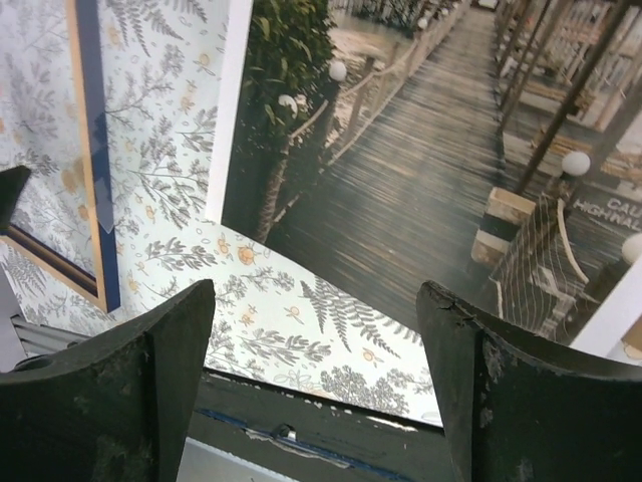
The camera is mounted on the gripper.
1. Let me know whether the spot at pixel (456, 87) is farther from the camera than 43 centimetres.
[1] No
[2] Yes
1
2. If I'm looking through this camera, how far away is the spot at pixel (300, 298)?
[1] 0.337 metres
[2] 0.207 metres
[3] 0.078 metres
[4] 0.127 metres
1
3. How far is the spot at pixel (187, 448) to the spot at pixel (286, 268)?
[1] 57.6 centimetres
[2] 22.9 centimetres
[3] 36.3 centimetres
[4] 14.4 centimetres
3
